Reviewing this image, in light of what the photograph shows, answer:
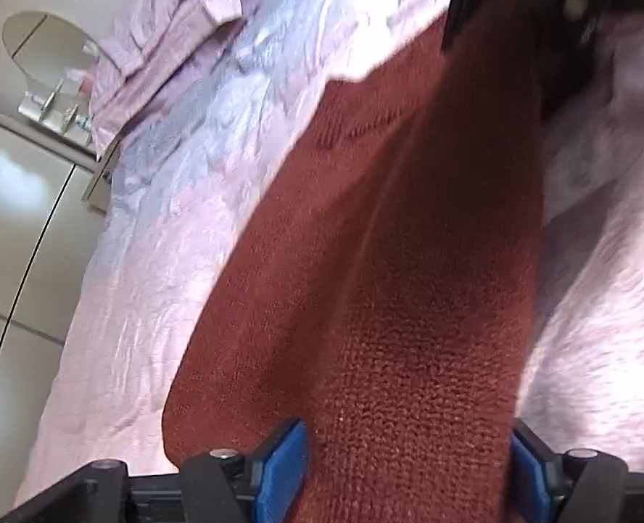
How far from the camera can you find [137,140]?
4.501 feet

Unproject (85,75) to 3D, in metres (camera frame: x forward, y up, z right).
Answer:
(2.185, 0.847, -1.092)

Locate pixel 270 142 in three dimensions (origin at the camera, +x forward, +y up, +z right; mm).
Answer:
(601, 135, -61)

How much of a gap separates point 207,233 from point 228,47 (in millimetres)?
562

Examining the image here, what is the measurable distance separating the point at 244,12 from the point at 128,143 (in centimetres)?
59.1

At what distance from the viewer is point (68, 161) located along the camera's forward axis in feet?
8.26

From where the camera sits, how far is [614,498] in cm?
7.3

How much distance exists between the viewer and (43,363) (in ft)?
6.68

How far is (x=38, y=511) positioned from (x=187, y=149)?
2.993 feet

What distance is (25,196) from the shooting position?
2.29 m

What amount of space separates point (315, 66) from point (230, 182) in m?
0.20

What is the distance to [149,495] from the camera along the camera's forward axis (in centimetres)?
8.9

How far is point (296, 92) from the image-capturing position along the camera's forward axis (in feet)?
1.89

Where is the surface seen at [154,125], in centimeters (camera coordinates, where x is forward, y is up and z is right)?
(128.2, 34.0, -42.5)

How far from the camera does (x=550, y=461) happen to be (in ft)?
0.30

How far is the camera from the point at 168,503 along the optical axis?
89 millimetres
